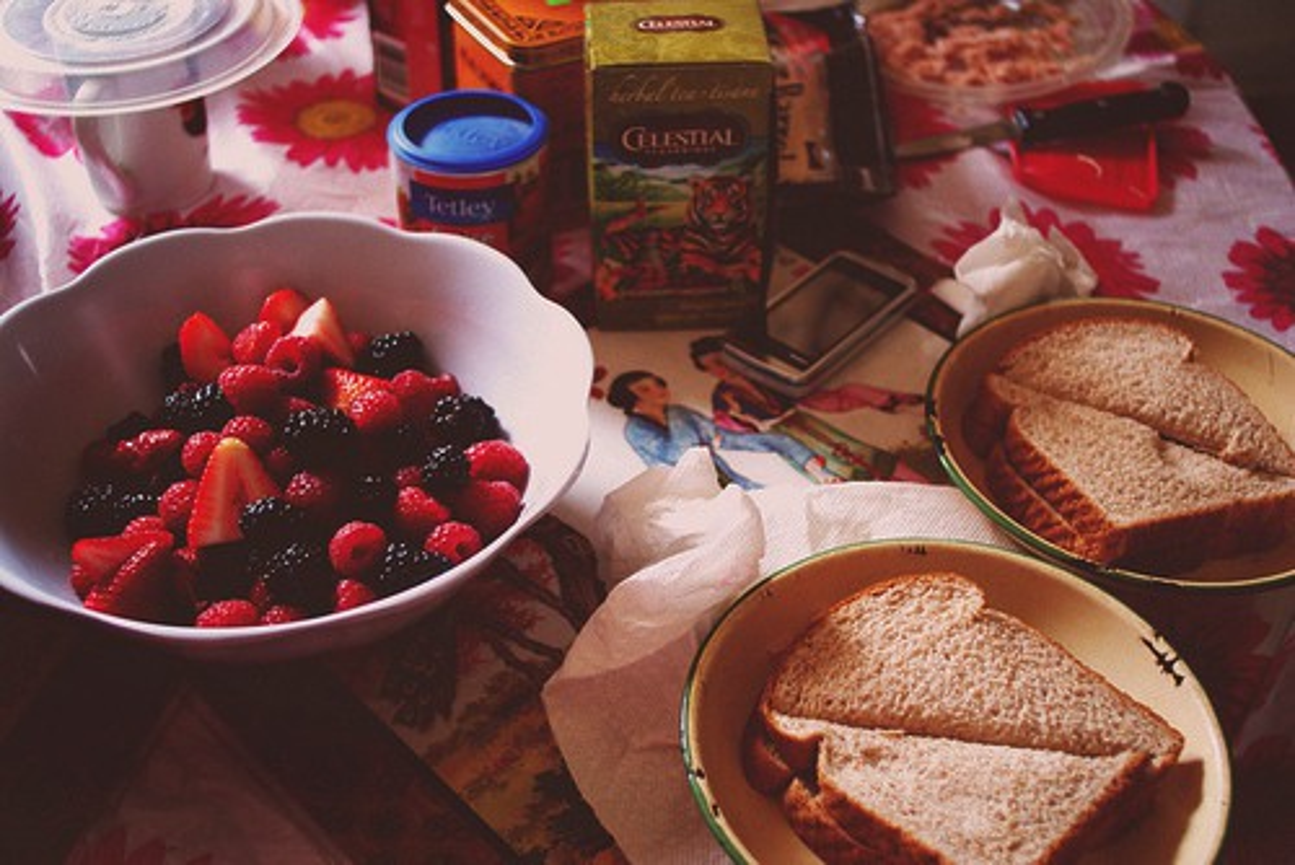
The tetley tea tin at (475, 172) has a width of 9.0 cm.
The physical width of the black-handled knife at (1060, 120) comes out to 1.9 cm.
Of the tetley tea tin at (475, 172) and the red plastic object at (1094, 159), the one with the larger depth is the red plastic object.
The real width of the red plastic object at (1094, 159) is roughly 8.8 cm.
